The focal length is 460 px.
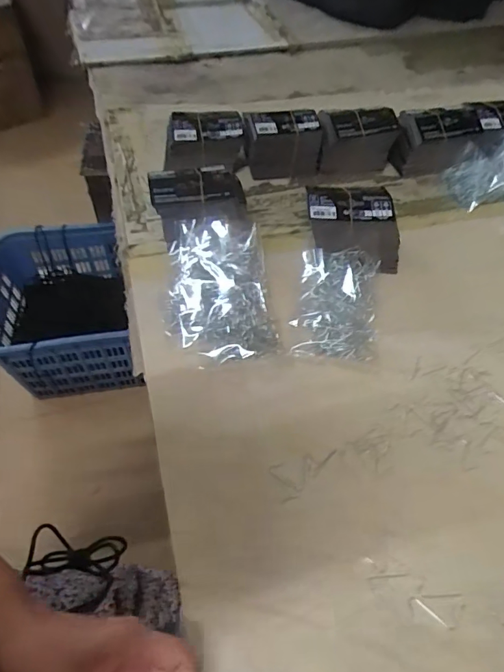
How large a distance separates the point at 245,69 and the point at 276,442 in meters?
0.794

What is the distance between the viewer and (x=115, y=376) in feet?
3.867

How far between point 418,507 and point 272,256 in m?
0.331

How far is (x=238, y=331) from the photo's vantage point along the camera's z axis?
48.1 cm

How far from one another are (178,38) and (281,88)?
0.925ft

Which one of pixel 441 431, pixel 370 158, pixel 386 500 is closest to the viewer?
pixel 386 500

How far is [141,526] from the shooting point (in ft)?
3.421

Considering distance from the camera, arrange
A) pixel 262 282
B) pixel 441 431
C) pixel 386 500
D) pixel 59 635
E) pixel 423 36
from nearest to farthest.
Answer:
pixel 59 635, pixel 386 500, pixel 441 431, pixel 262 282, pixel 423 36

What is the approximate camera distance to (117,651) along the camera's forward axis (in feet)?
0.913

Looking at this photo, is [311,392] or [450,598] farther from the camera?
[311,392]

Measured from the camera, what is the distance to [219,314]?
487 millimetres

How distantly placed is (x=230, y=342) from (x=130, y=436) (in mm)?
790

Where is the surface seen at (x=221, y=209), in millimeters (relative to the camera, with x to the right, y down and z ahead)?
(-35, -145, 533)

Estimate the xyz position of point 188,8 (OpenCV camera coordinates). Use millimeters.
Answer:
(-151, -782, 1106)

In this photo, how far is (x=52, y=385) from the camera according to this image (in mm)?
1153

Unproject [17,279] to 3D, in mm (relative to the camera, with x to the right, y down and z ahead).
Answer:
(-657, -159, 1301)

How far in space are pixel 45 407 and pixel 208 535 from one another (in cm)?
98.0

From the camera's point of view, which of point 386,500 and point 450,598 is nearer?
point 450,598

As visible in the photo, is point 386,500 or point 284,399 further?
point 284,399

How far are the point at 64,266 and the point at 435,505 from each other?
1.185 metres

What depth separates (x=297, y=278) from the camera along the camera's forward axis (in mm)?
542

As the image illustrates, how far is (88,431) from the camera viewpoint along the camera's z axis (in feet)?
3.886

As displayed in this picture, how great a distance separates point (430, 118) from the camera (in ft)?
2.113
